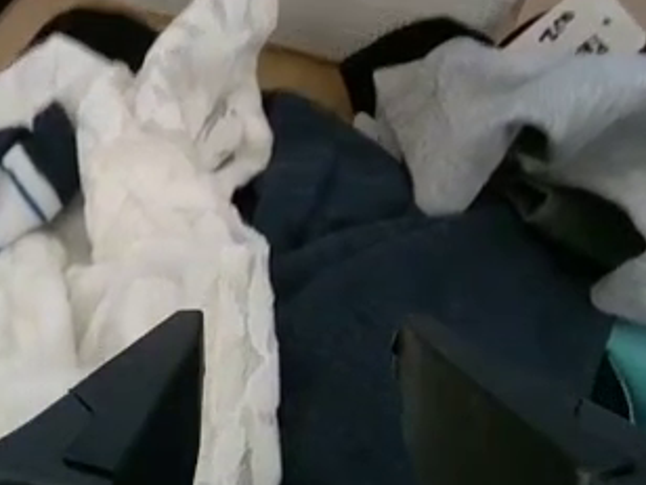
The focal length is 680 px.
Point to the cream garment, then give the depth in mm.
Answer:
(154, 202), 198 mm

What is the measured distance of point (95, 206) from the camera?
0.667ft

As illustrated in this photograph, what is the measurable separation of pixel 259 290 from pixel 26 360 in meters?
0.073

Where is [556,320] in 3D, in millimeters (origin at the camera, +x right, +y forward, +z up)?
(63, 198, -21)

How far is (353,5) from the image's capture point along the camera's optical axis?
339mm

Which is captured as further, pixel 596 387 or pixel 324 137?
pixel 324 137

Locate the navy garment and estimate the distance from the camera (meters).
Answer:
(351, 297), 0.181 meters

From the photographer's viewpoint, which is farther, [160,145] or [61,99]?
[61,99]

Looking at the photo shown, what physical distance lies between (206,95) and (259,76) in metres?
0.157

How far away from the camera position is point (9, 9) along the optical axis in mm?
386

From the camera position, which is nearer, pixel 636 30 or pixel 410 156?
pixel 410 156

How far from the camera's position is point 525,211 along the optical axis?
0.236m

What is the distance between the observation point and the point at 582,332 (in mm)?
199

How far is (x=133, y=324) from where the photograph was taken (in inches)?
7.08

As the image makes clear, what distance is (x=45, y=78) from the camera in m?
0.246

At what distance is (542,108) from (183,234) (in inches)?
4.10

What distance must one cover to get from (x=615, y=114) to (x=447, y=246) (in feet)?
0.197

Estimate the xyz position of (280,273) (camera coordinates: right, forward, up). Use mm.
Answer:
(-12, 187, -9)

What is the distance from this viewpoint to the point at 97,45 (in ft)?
1.016
